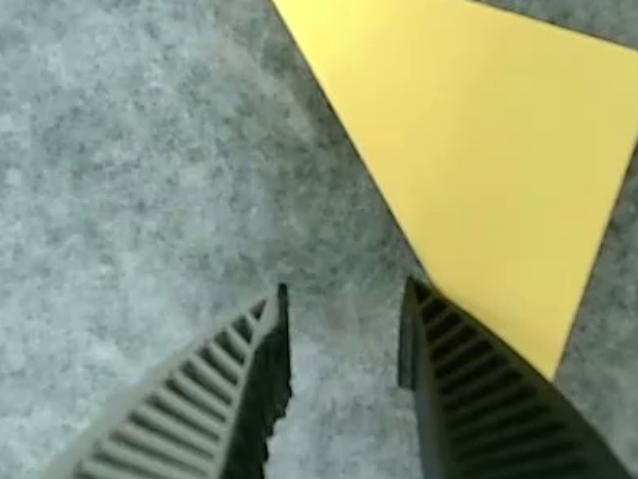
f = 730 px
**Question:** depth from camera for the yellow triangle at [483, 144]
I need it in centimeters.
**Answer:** Around 11.8 centimeters

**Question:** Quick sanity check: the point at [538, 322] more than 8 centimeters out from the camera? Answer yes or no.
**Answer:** Yes

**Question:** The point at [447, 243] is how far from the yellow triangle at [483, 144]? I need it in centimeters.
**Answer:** Around 1.8 centimeters

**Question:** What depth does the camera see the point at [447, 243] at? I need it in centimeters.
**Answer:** Around 12.3 centimeters

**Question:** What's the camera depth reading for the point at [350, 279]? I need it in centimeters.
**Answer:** Around 13.0 centimeters

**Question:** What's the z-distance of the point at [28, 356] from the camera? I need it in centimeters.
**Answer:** Around 13.6 centimeters

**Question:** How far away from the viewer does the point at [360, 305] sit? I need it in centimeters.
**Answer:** Around 13.1 centimeters

